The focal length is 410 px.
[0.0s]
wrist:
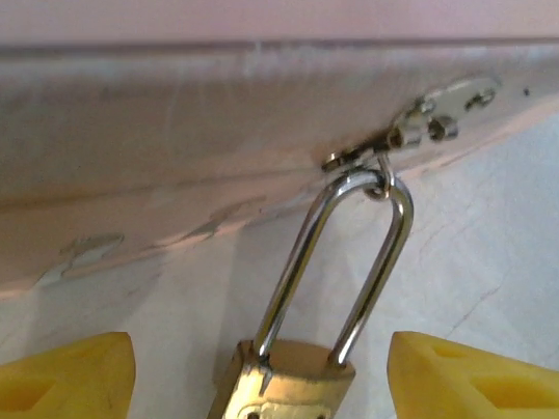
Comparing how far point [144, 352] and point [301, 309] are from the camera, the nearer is point [144, 352].
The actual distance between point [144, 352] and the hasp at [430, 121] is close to 84 millimeters.
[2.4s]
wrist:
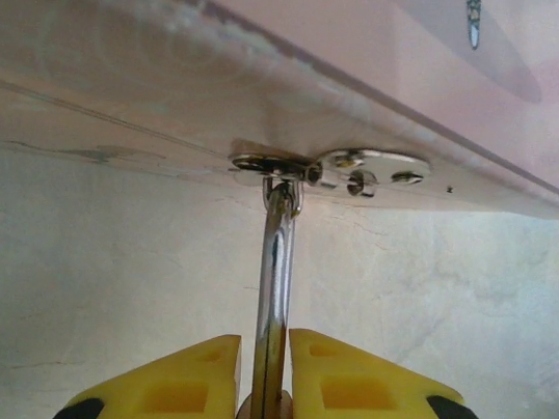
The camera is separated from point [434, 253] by 243 millimeters.
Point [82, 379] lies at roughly 104 millimeters from the camera.
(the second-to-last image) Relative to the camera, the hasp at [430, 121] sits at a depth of 70 millimeters.
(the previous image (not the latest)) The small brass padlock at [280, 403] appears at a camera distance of 92 millimeters.
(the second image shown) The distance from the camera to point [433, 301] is 242 millimeters.
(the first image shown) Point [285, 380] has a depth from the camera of 90 millimeters.
